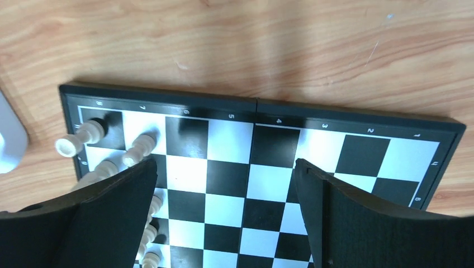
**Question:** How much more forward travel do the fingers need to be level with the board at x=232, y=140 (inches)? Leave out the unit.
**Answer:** 1.1

